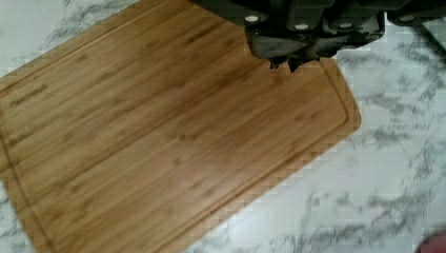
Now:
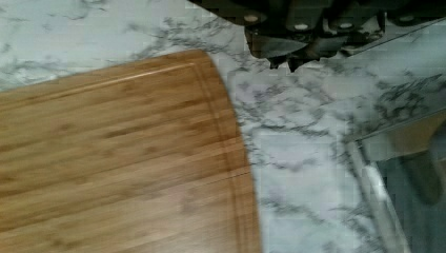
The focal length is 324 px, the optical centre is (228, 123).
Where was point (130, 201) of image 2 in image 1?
[226, 90]
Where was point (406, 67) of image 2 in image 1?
out of view
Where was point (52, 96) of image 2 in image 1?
[127, 26]
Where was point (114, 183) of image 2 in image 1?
[207, 80]
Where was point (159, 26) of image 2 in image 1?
out of view
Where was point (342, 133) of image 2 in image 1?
out of view
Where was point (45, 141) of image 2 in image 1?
[136, 63]
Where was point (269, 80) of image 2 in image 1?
out of view
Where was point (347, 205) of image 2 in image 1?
[403, 46]
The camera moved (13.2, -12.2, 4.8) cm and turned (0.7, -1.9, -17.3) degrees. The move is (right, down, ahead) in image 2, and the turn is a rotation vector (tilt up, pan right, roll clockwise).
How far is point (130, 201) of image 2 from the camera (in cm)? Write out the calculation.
Match in image 1: (226, 90)
Lens distortion: small
Corrected for the turn = (226, 90) rotated by (-0.7, 1.9, 17.3) degrees = (246, 96)
Parallax in x = 246 - 130 = 116 px
Pixels from centre = 246 - 228 = 18 px
Depth = (focal length * move right - pixels from centre * move ahead) / parallax = (324 * 13.2 - 18 * 4.8) / 116 = (4276.8 - 86.4) / 116 = 4190.4 / 116 = 36.1 cm
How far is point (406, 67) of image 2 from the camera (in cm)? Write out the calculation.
Match in image 1: out of view, so can't triangulate
Estimated depth ≈ 44.1 cm
